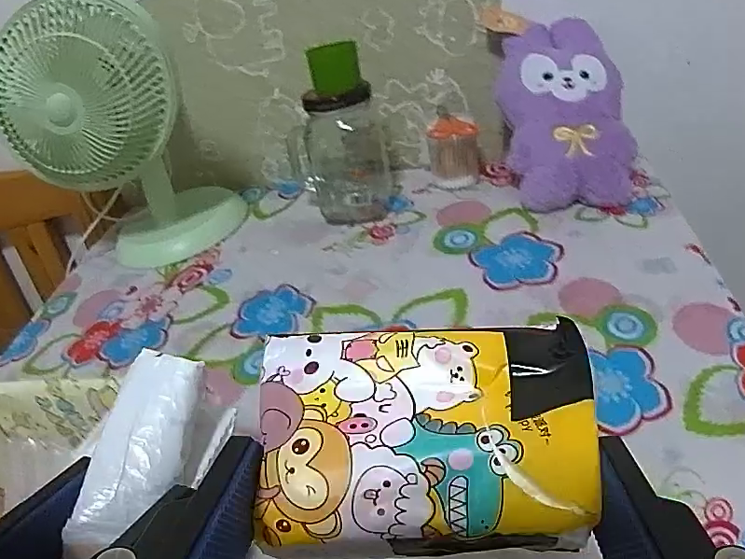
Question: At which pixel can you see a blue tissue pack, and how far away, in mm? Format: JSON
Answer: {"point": null, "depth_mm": null}

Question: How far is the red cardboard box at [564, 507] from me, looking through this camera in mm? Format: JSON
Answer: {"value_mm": null}

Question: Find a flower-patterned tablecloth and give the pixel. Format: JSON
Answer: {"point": [522, 257]}

